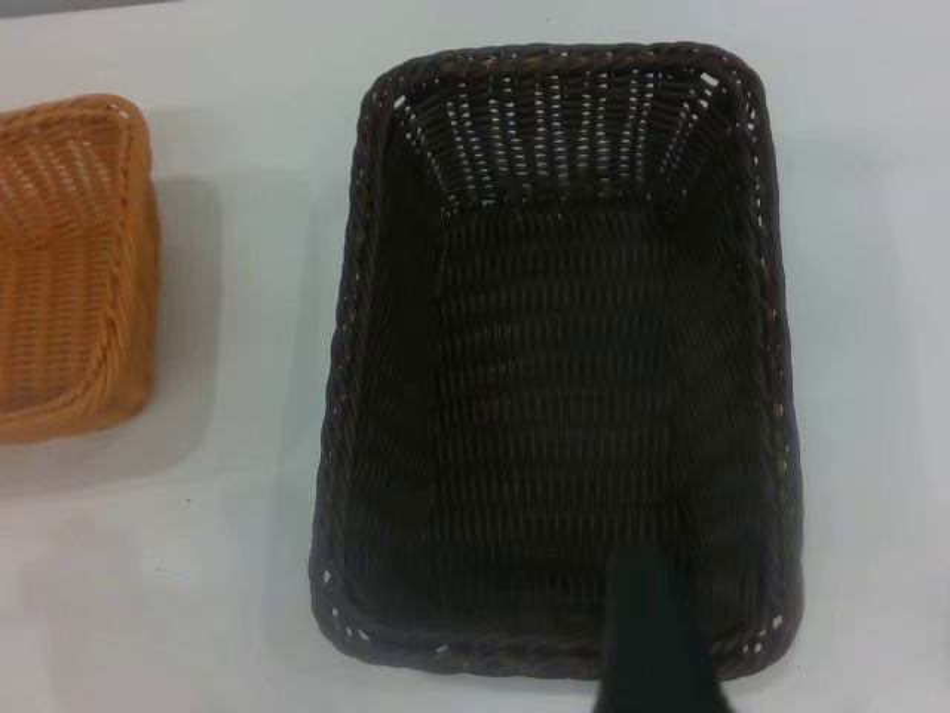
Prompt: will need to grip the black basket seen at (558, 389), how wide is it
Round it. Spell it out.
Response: Twenty centimetres.

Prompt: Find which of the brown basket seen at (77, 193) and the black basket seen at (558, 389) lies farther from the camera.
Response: The brown basket.

